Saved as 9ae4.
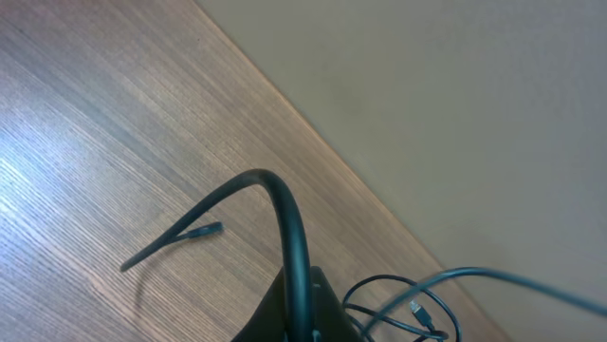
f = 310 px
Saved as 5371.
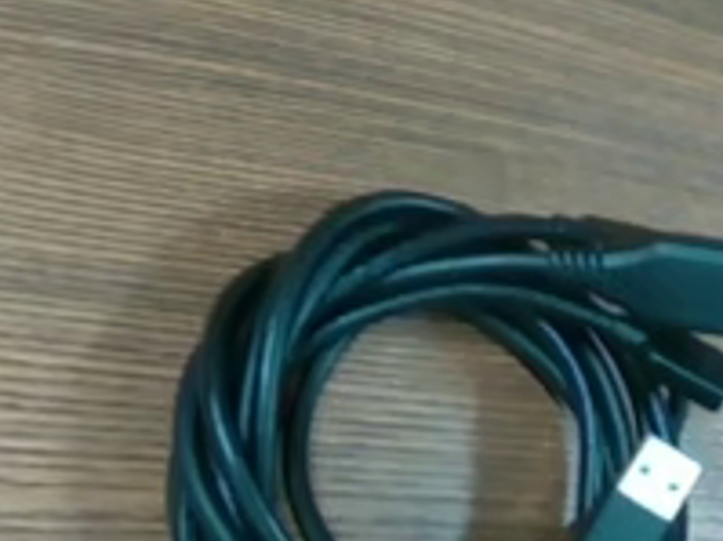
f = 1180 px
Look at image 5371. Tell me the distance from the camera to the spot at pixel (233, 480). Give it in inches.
8.9 in
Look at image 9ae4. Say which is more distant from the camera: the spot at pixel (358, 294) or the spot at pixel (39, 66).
the spot at pixel (358, 294)
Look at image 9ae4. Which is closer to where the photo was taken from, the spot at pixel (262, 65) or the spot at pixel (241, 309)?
the spot at pixel (241, 309)
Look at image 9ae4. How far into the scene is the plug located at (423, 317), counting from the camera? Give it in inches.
20.2 in
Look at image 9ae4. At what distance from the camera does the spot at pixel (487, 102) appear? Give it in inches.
15.5 in
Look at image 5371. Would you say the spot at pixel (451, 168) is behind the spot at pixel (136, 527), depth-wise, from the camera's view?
yep
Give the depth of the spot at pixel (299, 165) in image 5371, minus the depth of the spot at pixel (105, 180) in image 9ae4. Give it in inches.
-2.1 in
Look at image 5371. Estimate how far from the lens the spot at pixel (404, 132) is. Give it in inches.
11.3 in
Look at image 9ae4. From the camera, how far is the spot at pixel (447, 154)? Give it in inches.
18.3 in
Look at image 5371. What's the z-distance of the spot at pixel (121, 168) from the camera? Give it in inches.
9.9 in
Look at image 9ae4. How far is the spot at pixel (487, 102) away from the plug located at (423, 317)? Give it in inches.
14.1 in
